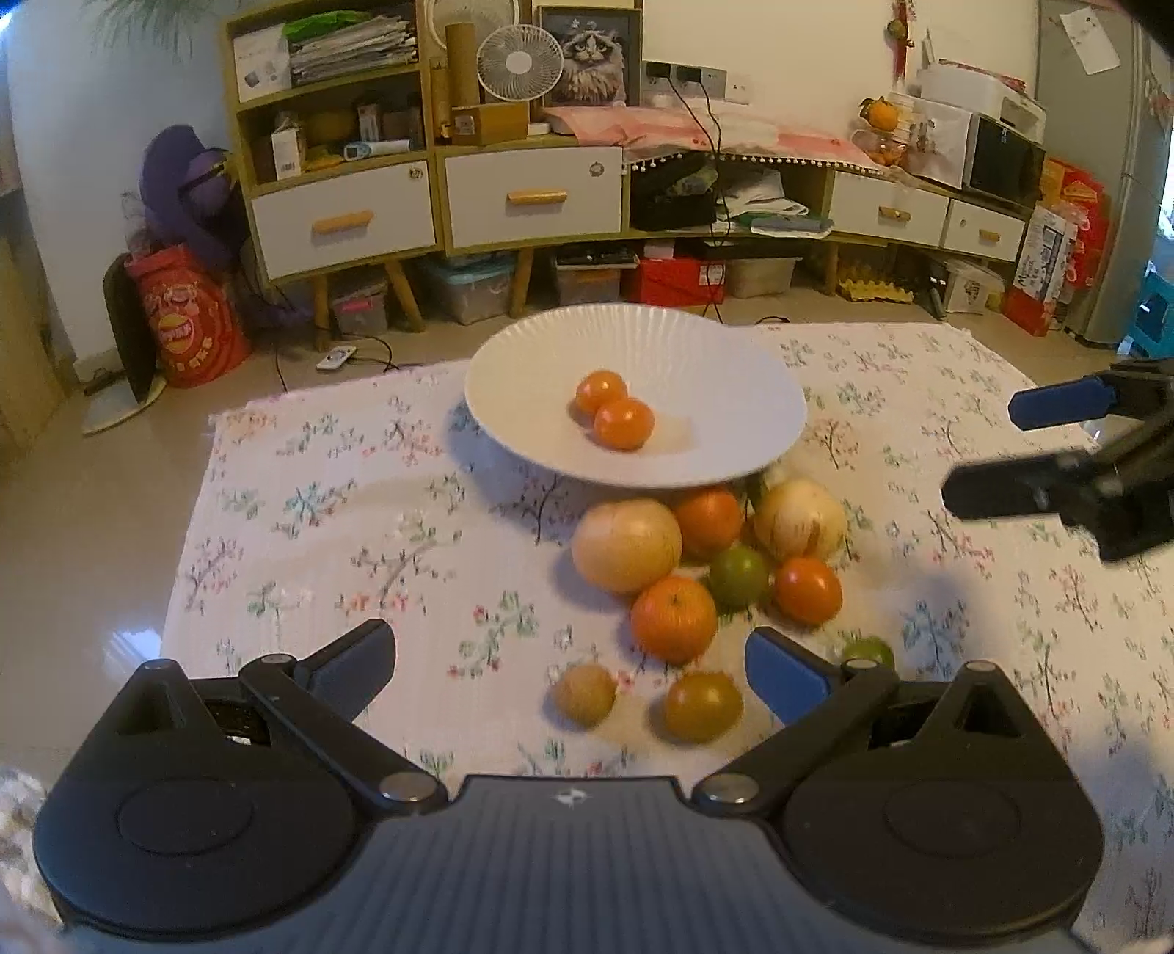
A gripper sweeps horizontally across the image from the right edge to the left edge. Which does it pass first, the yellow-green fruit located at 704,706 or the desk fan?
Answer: the yellow-green fruit
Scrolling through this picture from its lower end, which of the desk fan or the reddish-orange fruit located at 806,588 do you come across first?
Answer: the reddish-orange fruit
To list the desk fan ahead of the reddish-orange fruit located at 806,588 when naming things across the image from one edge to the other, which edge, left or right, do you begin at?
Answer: left
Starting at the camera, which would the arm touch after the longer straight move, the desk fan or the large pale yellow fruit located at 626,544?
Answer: the desk fan
